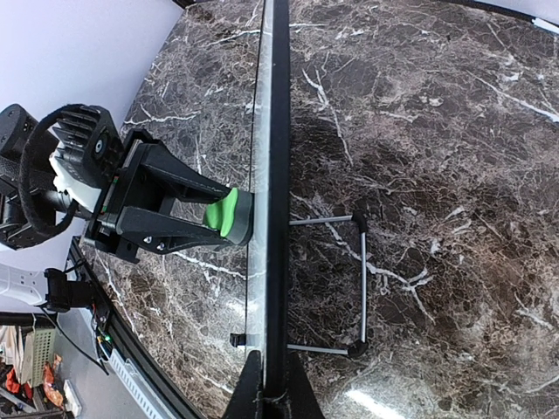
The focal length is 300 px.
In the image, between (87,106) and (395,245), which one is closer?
(87,106)

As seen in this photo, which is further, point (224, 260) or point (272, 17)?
point (224, 260)

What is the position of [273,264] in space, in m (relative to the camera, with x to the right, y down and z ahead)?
(0.000, 0.014, 0.075)

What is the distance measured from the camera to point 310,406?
6.1 cm

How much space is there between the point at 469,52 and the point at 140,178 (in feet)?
1.256

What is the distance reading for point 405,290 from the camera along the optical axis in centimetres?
27.9

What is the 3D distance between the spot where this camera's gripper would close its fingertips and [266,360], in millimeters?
26

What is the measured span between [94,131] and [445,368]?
1.150 ft

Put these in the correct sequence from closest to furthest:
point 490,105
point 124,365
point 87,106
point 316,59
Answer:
1. point 87,106
2. point 490,105
3. point 316,59
4. point 124,365

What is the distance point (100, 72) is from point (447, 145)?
2.415ft

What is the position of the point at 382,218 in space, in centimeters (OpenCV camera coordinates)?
(11.8, 0.9, 30.7)

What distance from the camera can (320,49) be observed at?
389mm

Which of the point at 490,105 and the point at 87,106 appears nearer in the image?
the point at 87,106

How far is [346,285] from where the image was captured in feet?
1.031

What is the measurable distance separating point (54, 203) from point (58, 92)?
0.505 m

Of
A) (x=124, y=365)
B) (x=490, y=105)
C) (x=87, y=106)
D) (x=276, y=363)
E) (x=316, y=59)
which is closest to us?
(x=276, y=363)

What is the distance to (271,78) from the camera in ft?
0.285

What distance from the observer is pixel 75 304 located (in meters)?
0.531

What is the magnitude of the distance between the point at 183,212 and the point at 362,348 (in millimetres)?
338

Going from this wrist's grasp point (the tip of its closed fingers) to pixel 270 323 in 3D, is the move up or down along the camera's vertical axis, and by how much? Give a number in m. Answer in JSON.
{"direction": "up", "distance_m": 0.023}

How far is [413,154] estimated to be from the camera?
11.77 inches

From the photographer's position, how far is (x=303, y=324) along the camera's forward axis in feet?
1.083

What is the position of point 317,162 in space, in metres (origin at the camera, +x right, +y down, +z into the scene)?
(0.056, -0.058, 0.360)

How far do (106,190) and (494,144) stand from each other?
1.197 feet

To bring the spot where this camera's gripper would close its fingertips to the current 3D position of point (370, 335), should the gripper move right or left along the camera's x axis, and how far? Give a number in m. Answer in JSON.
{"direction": "right", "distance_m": 0.105}

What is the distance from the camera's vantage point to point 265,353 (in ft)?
0.234

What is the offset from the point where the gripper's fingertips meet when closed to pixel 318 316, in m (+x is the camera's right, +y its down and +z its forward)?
(0.052, 0.069, 0.230)
